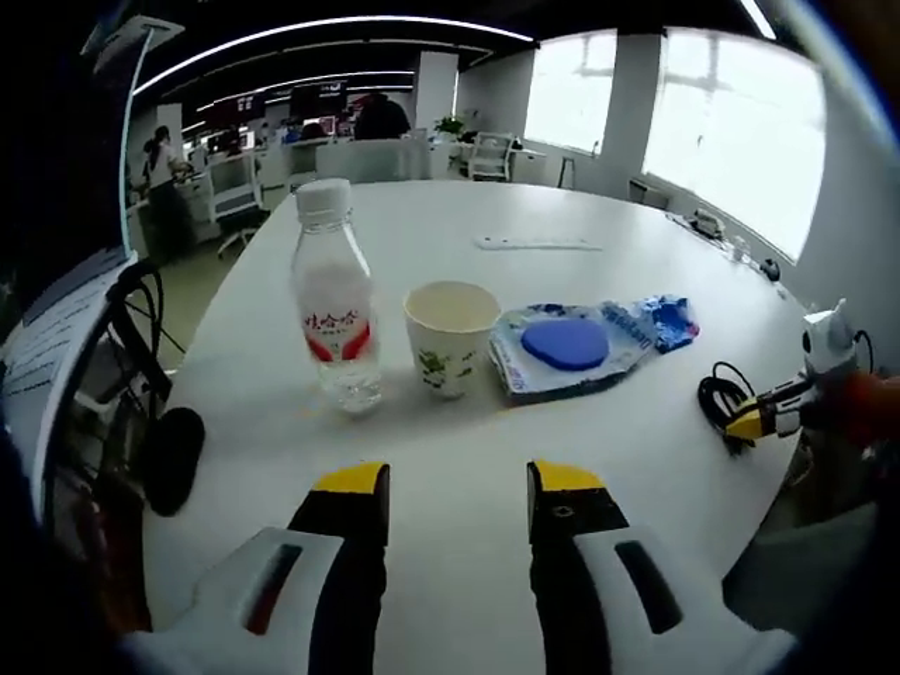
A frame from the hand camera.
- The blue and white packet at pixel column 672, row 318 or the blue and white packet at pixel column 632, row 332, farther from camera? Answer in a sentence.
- Between the blue and white packet at pixel column 672, row 318 and the blue and white packet at pixel column 632, row 332, the more distant from the lens is the blue and white packet at pixel column 672, row 318.
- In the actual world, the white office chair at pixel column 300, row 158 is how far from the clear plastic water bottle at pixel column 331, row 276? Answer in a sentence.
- distance from the white office chair at pixel column 300, row 158 to the clear plastic water bottle at pixel column 331, row 276 is roughly 254.0 centimeters
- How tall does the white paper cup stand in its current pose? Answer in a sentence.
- As it sits, the white paper cup is 7.7 centimeters tall.
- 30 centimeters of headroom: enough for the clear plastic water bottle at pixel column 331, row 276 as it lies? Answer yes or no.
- Yes
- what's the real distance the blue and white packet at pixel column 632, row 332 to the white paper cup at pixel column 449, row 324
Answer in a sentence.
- Going straight from the blue and white packet at pixel column 632, row 332 to the white paper cup at pixel column 449, row 324 covers 22.6 centimeters.
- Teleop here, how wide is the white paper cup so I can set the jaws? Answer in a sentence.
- The white paper cup measures 5.7 centimeters across.
